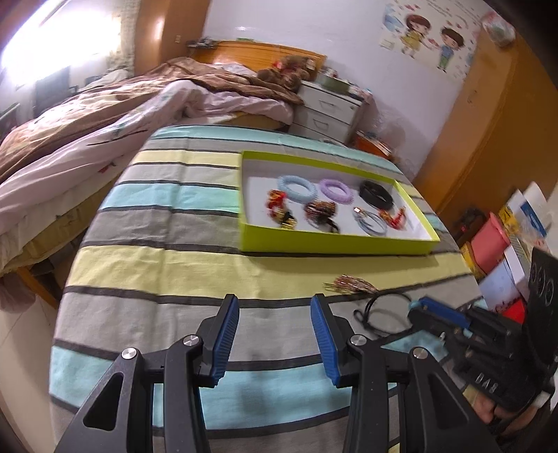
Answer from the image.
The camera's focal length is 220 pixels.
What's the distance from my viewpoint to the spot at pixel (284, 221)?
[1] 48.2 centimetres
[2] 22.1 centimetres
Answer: 2
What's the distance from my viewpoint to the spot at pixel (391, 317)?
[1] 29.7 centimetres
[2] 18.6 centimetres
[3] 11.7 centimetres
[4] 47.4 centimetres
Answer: 2
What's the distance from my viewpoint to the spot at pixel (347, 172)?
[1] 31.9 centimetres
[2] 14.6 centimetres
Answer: 1
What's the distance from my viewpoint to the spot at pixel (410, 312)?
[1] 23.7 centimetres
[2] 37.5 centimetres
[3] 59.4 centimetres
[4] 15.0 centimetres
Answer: 4
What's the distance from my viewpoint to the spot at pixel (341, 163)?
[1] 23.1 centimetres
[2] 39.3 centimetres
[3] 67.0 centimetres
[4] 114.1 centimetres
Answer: 2
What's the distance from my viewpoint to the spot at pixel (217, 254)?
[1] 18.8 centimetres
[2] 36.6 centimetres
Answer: 1
